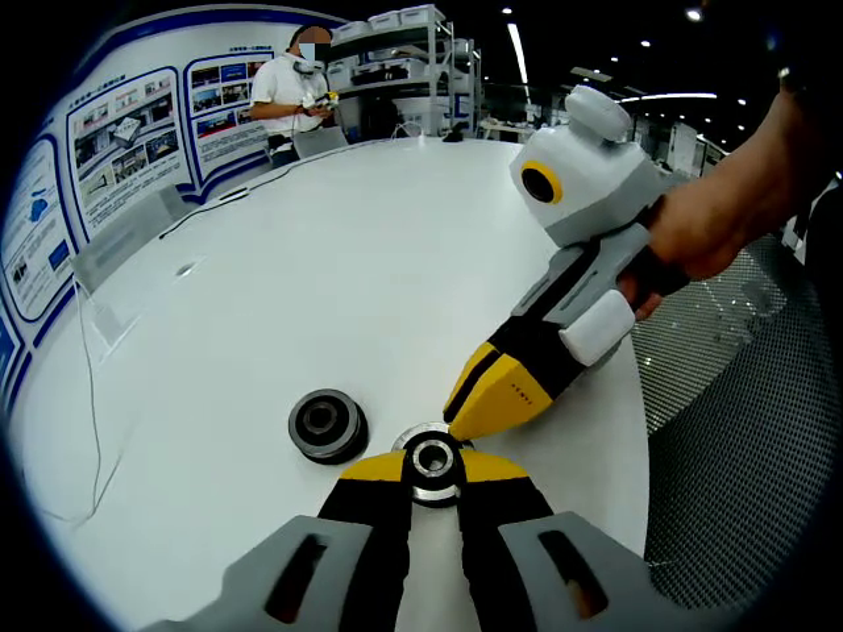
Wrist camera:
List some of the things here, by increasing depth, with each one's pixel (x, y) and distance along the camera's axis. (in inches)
- black round bearing: [328, 427]; 5.1 in
- white storage box: [435, 120]; 76.0 in

